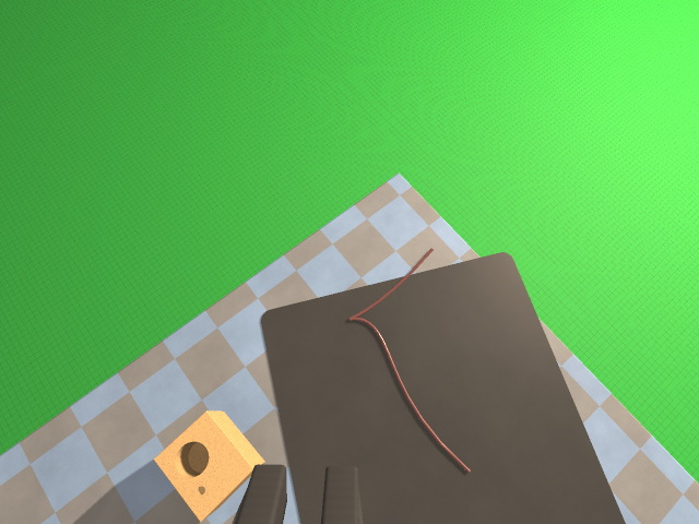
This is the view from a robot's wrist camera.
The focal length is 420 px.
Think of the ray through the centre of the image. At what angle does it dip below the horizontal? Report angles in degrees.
70
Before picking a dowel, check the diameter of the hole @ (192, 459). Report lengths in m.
0.03
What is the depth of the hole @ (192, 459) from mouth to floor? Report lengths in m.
0.04
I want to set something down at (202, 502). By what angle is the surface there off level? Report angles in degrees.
0
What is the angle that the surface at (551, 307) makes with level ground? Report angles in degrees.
0
